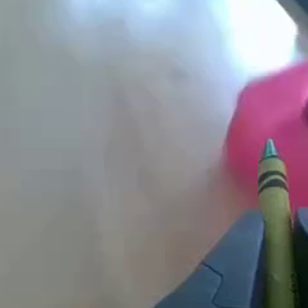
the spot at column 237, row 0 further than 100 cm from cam No
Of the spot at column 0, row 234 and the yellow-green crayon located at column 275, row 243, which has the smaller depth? The yellow-green crayon located at column 275, row 243
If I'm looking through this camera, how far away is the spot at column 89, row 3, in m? 0.360 m
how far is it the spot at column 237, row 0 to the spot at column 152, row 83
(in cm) 24.4 cm
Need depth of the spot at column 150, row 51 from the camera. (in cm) 32.5 cm
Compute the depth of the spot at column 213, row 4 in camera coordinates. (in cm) 44.0 cm
